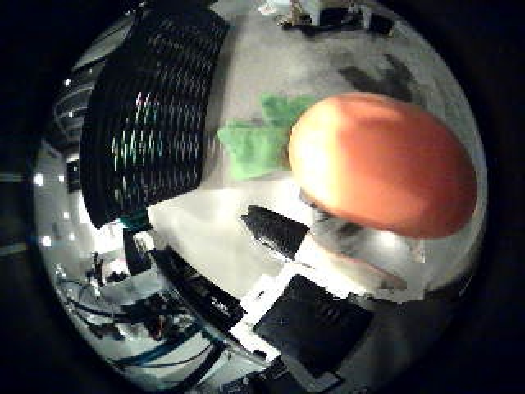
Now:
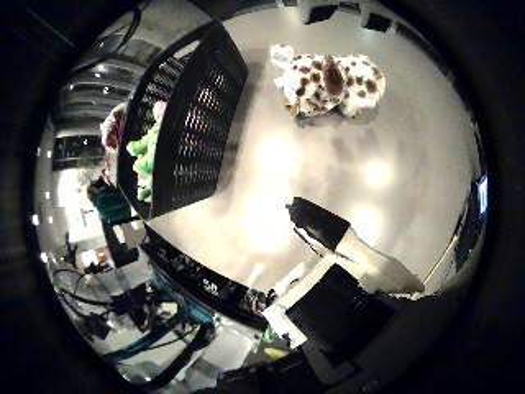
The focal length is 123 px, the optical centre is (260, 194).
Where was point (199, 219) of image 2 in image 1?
[189, 218]
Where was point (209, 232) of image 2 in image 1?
[201, 236]
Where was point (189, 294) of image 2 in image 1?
[193, 309]
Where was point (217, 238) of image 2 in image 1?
[212, 245]
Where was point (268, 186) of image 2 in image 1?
hidden
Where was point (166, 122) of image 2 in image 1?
moved
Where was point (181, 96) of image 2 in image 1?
moved
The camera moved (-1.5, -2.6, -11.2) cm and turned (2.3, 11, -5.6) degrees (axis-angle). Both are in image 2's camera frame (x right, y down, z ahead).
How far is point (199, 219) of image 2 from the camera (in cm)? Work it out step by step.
Same point in image 1: (189, 218)
Lens distortion: too large to triangulate
Depth ≈ 28.0 cm
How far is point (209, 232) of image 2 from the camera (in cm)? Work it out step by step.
Same point in image 1: (201, 236)
Lens distortion: small
Corrected for the turn = (201, 236) rotated by (-2.3, -11, 5.6) degrees = (162, 239)
Disparity in x = 162 − 209 = -47 px
Pixels from centre = 162 − 260 = -98 px
Depth = (focal length × move right − pixels from centre × move ahead) ÷ disparity = (123 × (-1.5) − (-98) × (-11.2)) ÷ (-47) = (-184.5 − 1097.6) ÷ (-47) = -1282.1 ÷ (-47) = 27.3 cm
